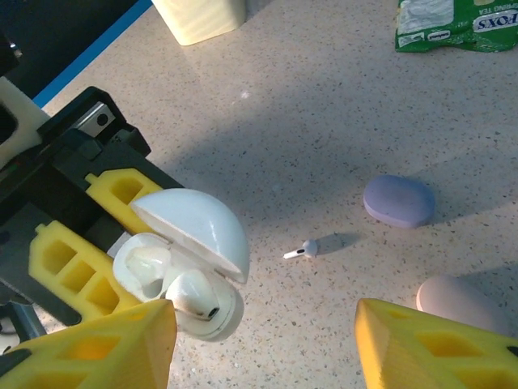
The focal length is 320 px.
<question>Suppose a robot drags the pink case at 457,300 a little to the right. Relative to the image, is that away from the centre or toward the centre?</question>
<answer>away from the centre</answer>
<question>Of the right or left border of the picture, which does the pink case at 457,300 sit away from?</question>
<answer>left</answer>
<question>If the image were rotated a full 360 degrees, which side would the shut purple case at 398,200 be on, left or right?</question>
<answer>right</answer>
